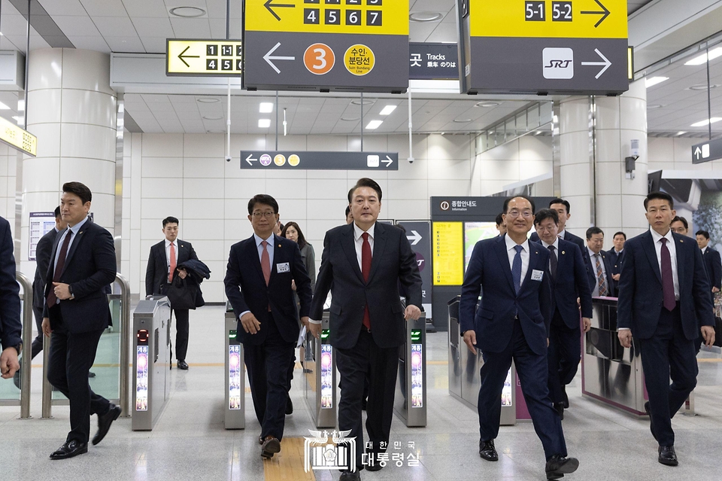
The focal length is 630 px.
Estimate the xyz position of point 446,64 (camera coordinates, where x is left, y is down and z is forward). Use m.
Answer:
(-0.78, -1.62, 5.77)

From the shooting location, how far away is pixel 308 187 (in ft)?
59.3

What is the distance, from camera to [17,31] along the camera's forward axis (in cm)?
950

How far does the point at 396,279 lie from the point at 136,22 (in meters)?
7.52

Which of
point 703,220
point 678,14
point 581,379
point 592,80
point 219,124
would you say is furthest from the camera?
point 219,124

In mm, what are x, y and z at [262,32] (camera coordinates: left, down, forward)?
(742, -1558, 4711)

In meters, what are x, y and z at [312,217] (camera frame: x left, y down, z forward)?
(1.40, -0.65, 18.06)

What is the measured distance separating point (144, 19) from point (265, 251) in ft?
21.5

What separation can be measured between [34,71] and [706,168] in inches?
740

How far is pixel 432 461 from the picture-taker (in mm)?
3891

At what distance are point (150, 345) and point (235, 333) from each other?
0.64 meters

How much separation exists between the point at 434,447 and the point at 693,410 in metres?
2.47

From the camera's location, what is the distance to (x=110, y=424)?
4309 millimetres

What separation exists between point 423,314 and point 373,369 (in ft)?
3.84

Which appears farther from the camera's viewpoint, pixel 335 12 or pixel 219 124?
pixel 219 124

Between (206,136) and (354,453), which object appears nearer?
(354,453)

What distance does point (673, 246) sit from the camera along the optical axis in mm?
3994

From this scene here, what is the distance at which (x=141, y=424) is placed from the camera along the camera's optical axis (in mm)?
4633

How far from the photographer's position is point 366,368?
11.7ft

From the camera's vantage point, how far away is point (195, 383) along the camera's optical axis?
21.6ft

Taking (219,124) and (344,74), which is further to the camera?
(219,124)

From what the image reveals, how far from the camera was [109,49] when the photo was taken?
10391mm

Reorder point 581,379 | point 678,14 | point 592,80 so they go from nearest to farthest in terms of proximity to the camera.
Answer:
point 592,80
point 581,379
point 678,14
